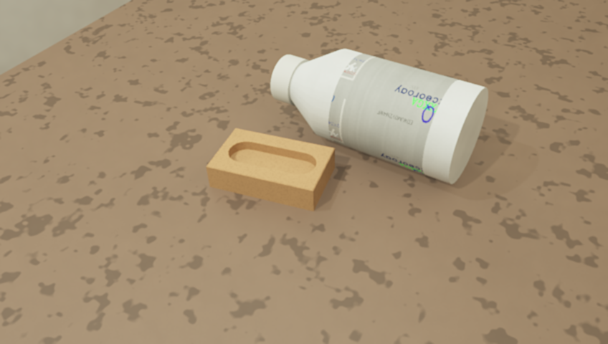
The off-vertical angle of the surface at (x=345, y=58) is 87 deg.
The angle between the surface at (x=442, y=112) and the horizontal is 38 deg.
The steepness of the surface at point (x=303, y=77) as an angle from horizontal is 52 deg.
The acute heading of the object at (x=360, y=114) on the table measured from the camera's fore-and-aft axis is 56 deg.
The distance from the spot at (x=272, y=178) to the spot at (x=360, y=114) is 6.0 cm.
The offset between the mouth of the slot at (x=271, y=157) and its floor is 0.6 cm.
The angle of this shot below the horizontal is 41 deg.
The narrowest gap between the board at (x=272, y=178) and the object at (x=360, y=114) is 0.7 cm.
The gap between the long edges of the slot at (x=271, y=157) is 1.9 cm.
